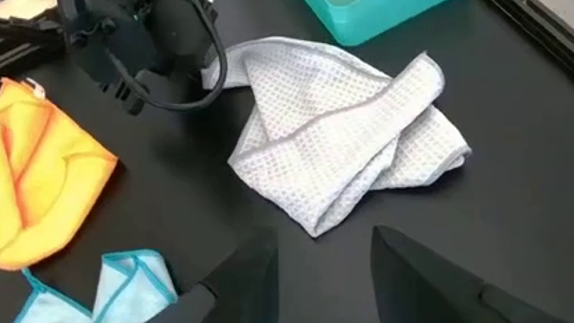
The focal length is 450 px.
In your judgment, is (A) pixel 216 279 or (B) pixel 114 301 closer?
(A) pixel 216 279

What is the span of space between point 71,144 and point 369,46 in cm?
35.9

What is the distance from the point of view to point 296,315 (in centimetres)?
38.1

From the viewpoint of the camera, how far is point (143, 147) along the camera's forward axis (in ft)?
1.659

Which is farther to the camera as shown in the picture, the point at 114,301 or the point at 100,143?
the point at 100,143

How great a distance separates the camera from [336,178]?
404 millimetres

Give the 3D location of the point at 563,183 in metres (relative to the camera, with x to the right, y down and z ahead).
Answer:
(0.240, 0.019, 0.391)

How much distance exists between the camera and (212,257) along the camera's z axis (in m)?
0.422

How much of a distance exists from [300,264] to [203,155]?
0.534 feet

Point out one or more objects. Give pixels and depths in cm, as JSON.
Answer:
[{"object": "white-grey towel", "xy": [341, 143], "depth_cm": 42.3}]

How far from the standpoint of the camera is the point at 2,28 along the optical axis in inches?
22.50

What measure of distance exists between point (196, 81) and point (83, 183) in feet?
0.568

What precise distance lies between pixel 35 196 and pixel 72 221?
0.069 meters

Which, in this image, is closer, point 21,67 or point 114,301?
point 114,301

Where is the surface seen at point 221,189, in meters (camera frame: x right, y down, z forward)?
(-0.068, 0.028, 0.458)

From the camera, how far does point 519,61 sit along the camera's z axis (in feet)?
1.508

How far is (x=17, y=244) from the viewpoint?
44.1 centimetres

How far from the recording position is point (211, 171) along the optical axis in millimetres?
471
